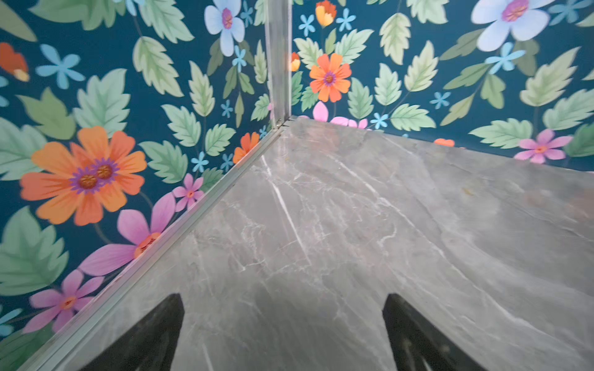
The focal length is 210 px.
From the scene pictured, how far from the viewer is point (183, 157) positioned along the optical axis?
0.316 metres

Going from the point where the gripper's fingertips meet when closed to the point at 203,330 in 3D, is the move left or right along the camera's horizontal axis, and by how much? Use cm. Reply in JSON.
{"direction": "left", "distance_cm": 6.9}

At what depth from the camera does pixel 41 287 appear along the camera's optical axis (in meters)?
0.203

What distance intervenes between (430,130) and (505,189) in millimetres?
159

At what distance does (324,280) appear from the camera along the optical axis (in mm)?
206

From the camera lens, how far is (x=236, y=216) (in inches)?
10.52

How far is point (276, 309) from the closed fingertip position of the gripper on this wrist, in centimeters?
10.8

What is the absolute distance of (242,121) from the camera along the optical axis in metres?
0.420

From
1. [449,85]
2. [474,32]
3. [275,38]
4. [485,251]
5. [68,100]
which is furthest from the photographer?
[275,38]

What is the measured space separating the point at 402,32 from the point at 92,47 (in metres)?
0.422

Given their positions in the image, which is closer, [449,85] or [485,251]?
[485,251]

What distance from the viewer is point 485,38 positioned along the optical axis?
0.311m

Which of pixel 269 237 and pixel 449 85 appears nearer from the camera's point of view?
pixel 269 237

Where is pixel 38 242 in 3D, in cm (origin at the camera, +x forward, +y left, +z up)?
(19.4, 23.0, -4.8)

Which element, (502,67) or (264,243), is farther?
(502,67)

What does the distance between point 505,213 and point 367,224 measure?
0.583 ft

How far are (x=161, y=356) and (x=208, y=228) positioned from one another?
18.1 cm

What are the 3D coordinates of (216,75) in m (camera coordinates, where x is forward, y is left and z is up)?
(0.333, 0.110, 0.167)

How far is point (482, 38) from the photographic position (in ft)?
1.023

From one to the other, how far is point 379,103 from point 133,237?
1.550 ft

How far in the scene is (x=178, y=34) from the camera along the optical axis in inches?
10.35

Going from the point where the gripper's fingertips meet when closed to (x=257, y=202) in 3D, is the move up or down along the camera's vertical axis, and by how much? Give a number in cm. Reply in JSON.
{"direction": "up", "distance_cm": 3.2}

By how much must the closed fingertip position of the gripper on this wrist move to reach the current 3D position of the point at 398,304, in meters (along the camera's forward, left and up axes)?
(-0.010, -0.046, 0.007)

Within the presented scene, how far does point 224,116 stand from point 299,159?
15.3cm

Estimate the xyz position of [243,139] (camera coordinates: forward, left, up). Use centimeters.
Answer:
(44.0, 8.8, 9.4)

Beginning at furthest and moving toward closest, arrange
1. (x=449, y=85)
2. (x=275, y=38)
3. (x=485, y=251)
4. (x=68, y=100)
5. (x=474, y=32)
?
1. (x=275, y=38)
2. (x=449, y=85)
3. (x=474, y=32)
4. (x=485, y=251)
5. (x=68, y=100)

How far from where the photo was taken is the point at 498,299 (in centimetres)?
18.9
